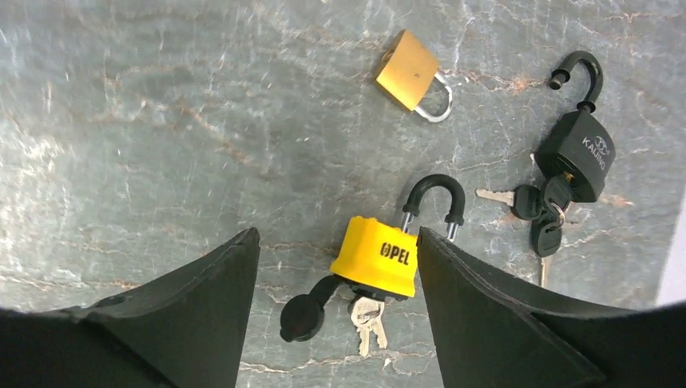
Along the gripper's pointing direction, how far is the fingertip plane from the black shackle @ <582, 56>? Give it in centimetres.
17.7
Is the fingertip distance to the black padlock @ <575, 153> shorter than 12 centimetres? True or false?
false
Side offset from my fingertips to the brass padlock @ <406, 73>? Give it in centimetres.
right: 3.9
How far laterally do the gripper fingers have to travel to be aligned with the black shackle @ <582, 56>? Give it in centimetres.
right: 19.1
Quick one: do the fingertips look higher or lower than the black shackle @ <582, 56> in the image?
lower
